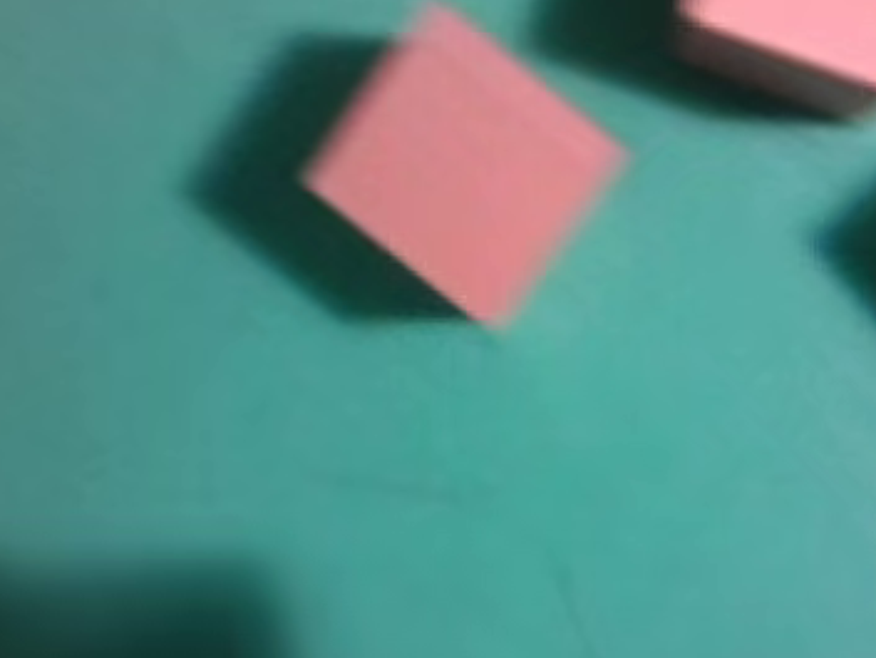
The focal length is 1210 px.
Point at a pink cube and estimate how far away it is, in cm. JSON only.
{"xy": [455, 157], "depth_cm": 15.9}
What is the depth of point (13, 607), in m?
0.198
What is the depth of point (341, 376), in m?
0.193
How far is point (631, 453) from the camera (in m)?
0.194
